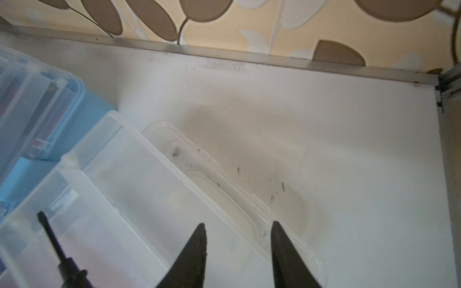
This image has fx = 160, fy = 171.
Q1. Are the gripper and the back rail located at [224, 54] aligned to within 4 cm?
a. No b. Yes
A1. a

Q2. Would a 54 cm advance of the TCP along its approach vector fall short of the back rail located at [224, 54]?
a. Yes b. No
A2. b

